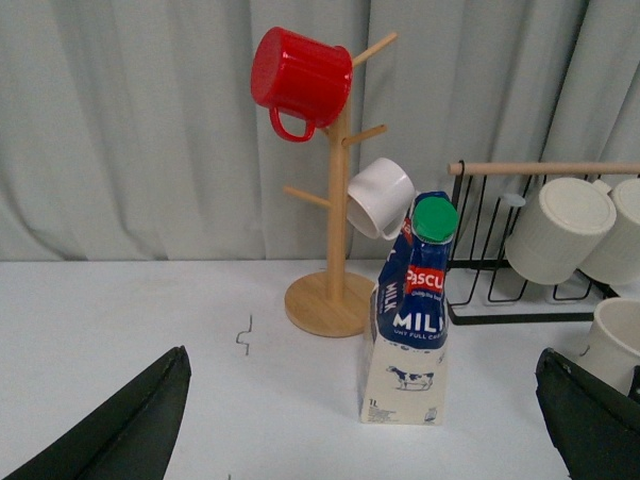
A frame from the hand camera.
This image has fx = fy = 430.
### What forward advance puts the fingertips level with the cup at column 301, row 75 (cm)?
Looks like 30.8 cm.

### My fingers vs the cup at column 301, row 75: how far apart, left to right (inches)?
Estimate: 0.8 in to the left.

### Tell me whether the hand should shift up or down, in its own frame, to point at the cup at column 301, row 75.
Shift up.

